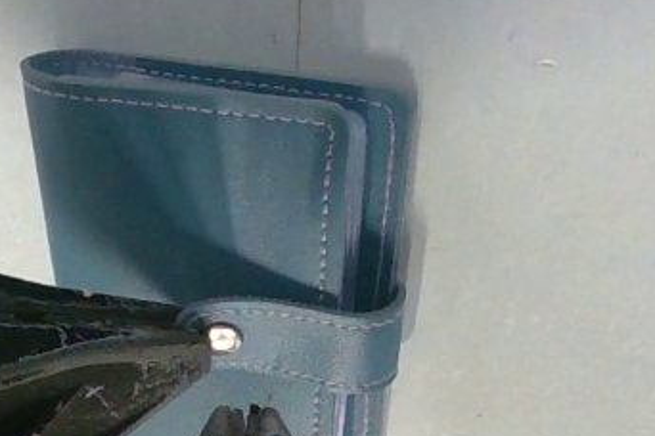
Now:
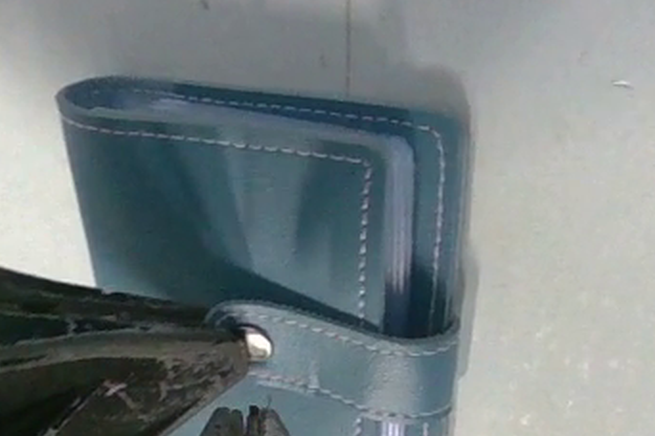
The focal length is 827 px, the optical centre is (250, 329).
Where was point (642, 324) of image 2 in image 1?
[560, 281]
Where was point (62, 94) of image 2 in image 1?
[26, 65]
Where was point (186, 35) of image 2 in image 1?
[143, 11]
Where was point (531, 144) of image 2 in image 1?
[465, 117]
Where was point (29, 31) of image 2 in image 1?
out of view
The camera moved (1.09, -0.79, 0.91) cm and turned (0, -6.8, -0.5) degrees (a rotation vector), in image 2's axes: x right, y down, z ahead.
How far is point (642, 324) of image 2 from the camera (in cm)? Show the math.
Same point in image 1: (560, 281)
Lens distortion: small
Without the rotation = (560, 281) rotated by (0, 6.8, 0.5) degrees = (678, 282)
Shift in y = 282 - 324 = -42 px
Pixels from centre = 282 - 329 = -47 px
Depth = (focal length × move down - pixels from centre × move ahead) / shift = (827 × (-0.79) - (-47) × 0.91) / (-42) = (-653.33 - (-42.77)) / (-42) = -610.56 / (-42) = 14.5 cm
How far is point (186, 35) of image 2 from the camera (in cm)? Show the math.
Same point in image 1: (143, 11)
Lens distortion: small
Without the rotation = (143, 11) rotated by (0, 6.8, 0.5) degrees = (244, 13)
Shift in x = 244 - 186 = 58 px
Pixels from centre = 244 - 250 = -6 px
Depth = (focal length × move right - pixels from centre × move ahead) / shift = (827 × 1.09 - (-6) × 0.91) / 58 = (901.43 - (-5.46)) / 58 = 906.89 / 58 = 15.6 cm
